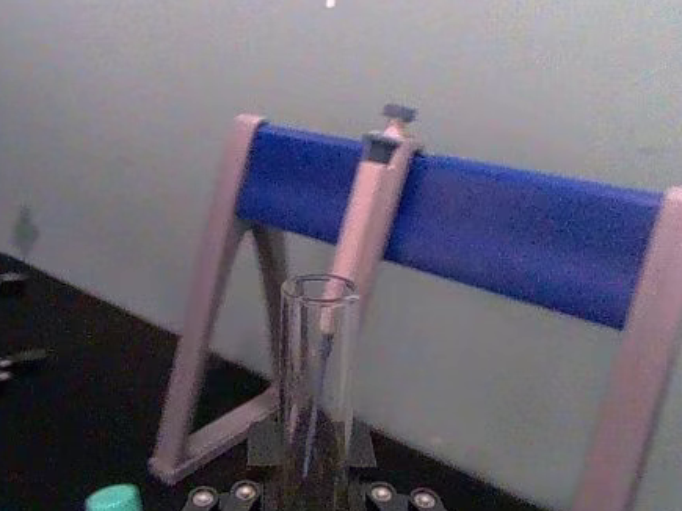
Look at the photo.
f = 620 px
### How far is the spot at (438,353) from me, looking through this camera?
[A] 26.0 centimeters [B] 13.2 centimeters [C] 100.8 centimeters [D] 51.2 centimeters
D

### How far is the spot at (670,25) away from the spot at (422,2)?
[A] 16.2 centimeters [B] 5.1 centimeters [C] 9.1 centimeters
A

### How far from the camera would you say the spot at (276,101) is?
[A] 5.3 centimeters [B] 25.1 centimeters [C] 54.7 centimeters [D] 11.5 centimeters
C

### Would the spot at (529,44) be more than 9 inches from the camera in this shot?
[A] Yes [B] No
A

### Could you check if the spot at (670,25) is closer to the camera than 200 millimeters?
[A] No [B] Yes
A

